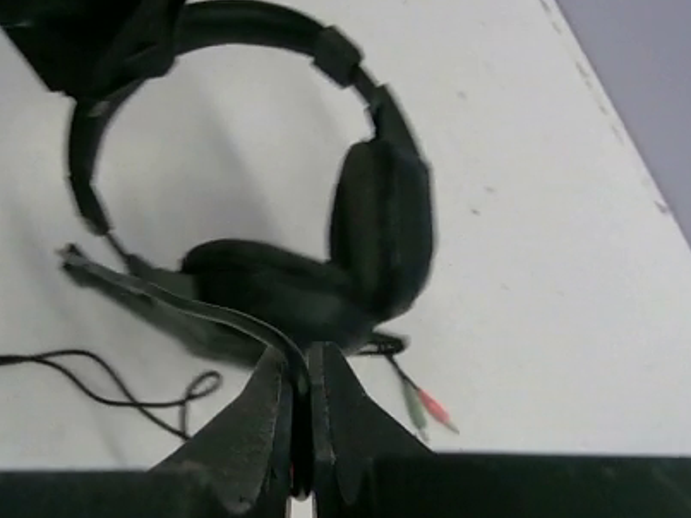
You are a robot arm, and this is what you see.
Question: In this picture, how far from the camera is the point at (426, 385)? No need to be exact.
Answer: The depth is 21 in.

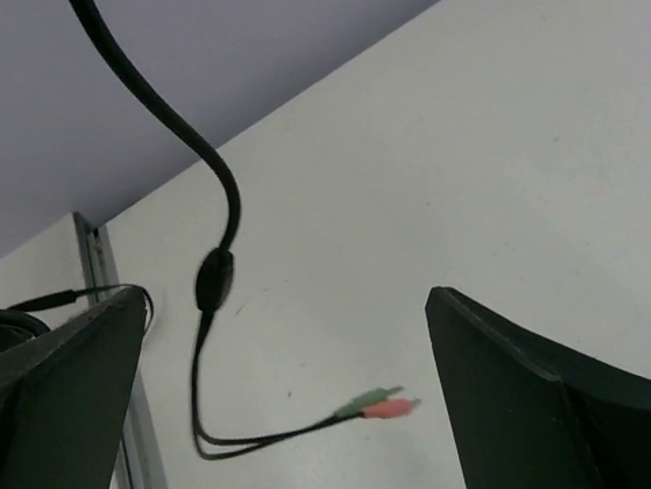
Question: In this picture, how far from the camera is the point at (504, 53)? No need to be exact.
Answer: The depth is 24 in.

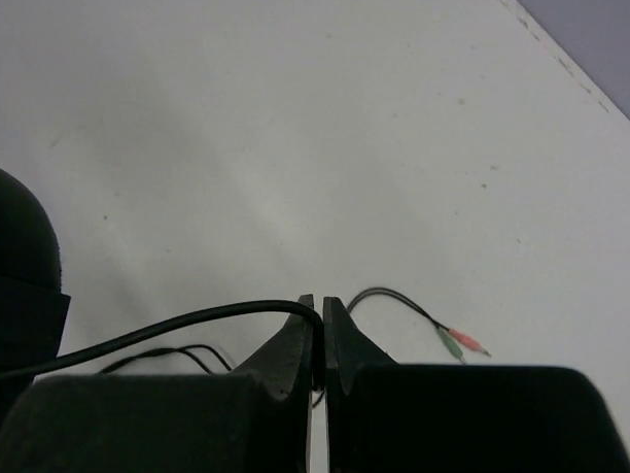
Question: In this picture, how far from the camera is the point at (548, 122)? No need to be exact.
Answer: The depth is 18 in.

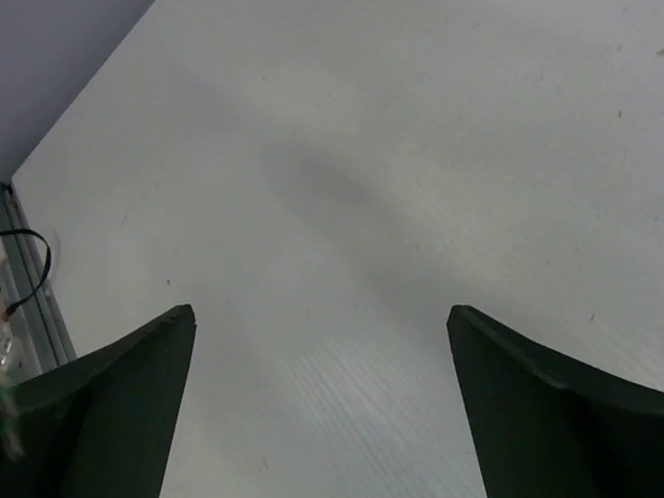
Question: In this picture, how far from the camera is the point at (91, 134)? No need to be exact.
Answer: The depth is 23 in.

